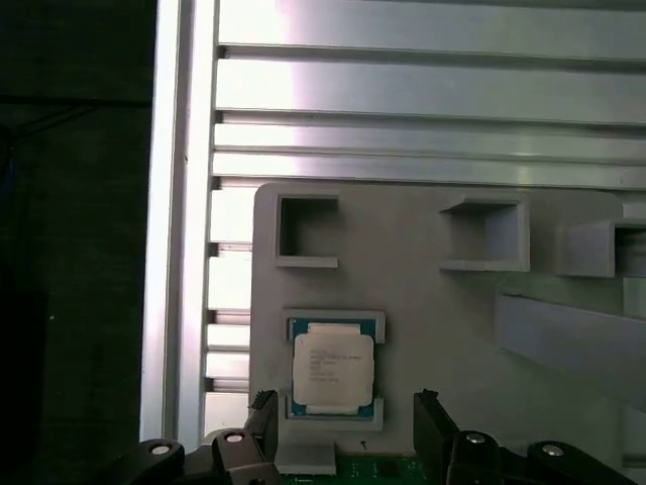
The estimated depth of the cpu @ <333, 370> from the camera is 21.4 cm.
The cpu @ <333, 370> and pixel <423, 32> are 20.6 cm apart.
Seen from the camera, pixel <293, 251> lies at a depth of 23.2 cm.
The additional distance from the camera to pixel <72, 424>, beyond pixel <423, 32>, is 81.6 cm.
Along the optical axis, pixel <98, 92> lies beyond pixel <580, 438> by 85.3 cm.
